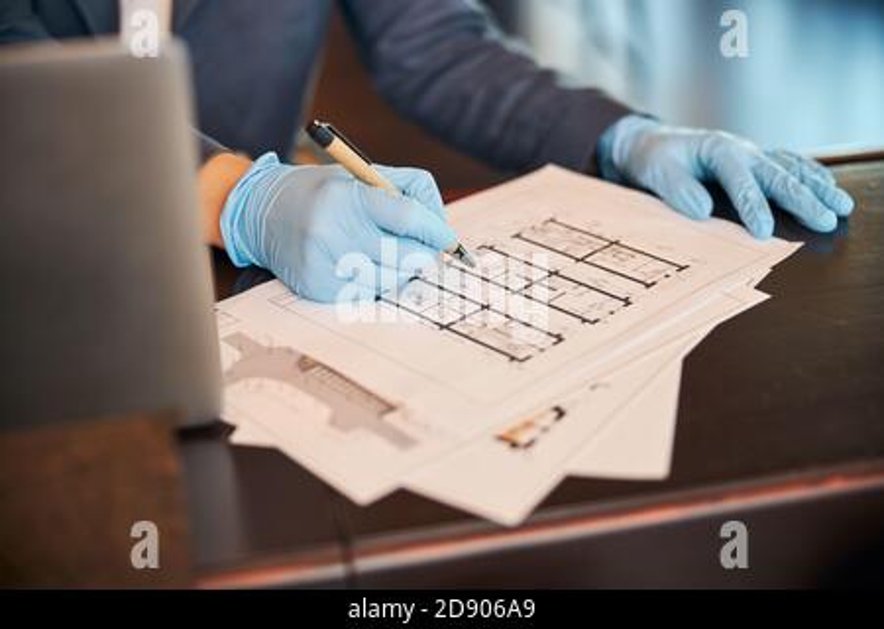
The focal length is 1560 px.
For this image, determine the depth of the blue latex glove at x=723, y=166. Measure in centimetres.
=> 121 cm
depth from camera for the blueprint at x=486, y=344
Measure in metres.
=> 1.01 m
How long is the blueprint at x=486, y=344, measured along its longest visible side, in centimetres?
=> 38 cm
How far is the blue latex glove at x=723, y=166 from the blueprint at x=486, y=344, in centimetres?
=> 31 cm
